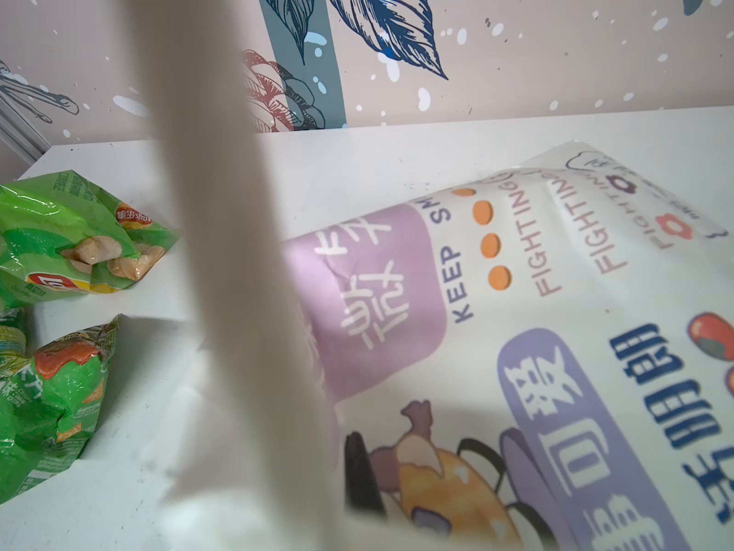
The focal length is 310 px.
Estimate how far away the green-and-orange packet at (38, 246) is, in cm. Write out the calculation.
Actual size ≈ 11.9 cm
Endpoints: (28, 178), (47, 300)
Apparent size = √((47 - 28)² + (300 - 178)²) = 123 px
Depth = focal length · actual size / apparent size = 310 · 11.9 / 123 = 30.0 cm
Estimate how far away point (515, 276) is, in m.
0.122
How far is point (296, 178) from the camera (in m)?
0.412
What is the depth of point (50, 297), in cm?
33.2
